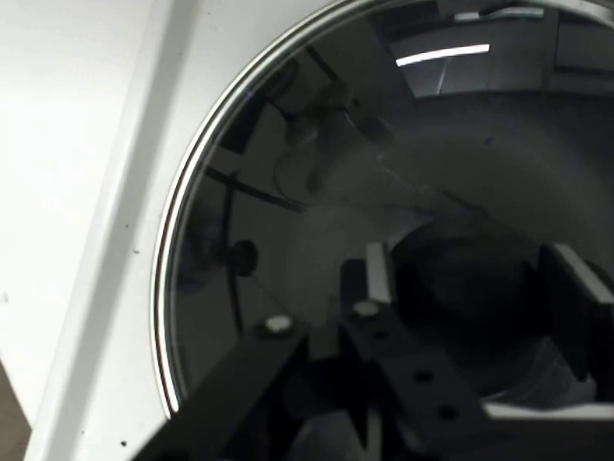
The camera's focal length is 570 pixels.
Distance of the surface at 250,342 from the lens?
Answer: Approx. 0.11 metres
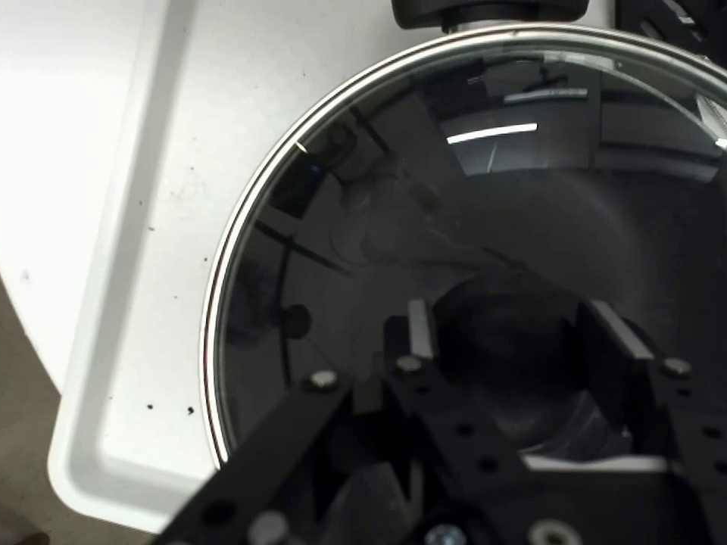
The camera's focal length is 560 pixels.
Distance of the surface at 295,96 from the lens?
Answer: Approx. 0.34 metres
